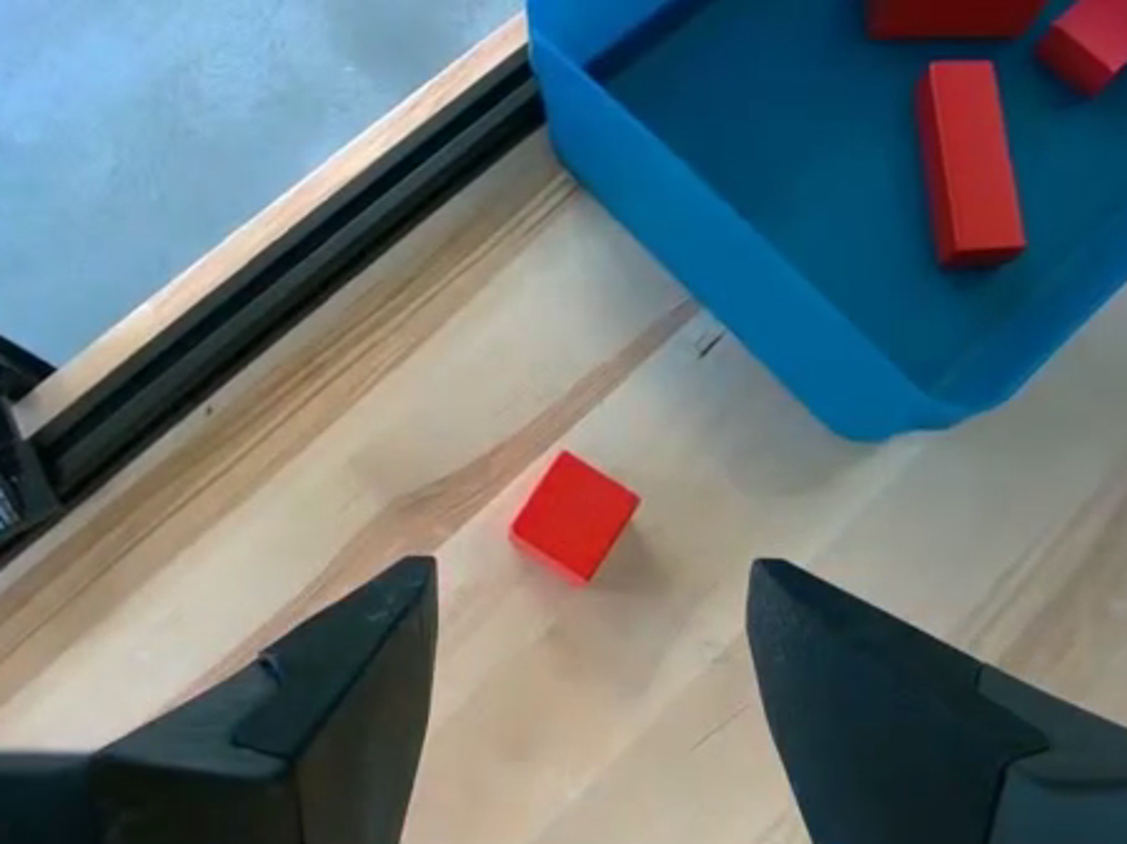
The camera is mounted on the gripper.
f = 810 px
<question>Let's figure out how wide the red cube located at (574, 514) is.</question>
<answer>Approximately 2.8 cm.</answer>
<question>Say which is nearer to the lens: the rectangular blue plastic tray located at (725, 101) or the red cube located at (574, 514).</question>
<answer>The red cube.</answer>
